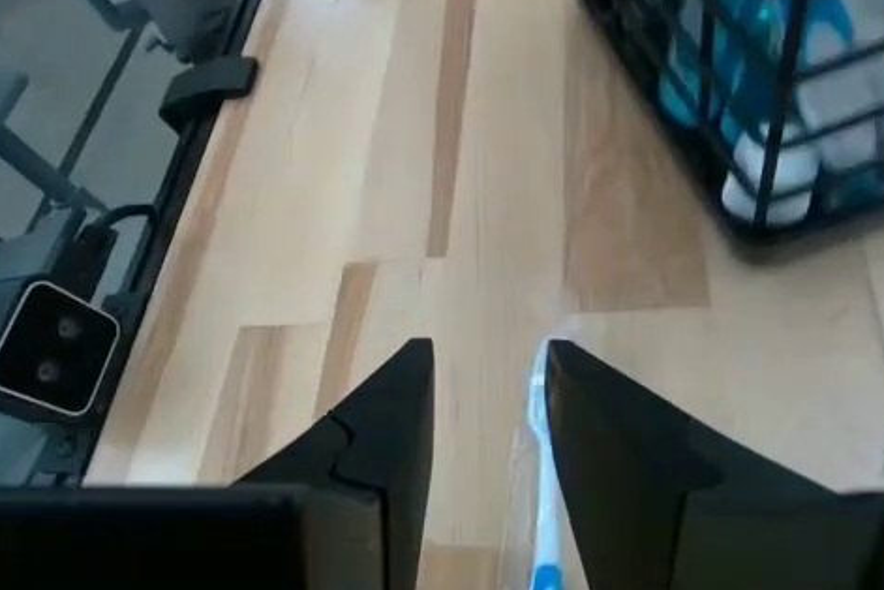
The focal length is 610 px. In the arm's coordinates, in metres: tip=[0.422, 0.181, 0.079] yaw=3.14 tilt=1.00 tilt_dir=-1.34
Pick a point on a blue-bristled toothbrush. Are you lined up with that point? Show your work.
Blue-bristled toothbrush: at (547, 568)
Where the gripper would land if lowered vertically: (570, 481)
Gap right in the picture ~ -0.009 m
Gap up in the picture ~ -0.023 m
Picture right, in the arm's axes = (cos(yaw), sin(yaw)) = (cos(3.14), sin(3.14)) = (-1.000, 0.002)
Picture up, in the arm's axes = (-sin(yaw), cos(yaw)) = (-0.002, -1.000)
Move = gap right * picture right + gap up * picture up = -0.009 * (-1.000, 0.002) + (-0.023) * (-0.002, -1.000) = (0.009, 0.023) m
New position = tip + move = (0.422, 0.181) + (0.009, 0.023) = (0.431, 0.204) m
Distance to move = sqrt(0.009**2 + 0.023**2) = 0.025 m
Lined up (within 0.02 m)? 0.025 >= 0.02, so no
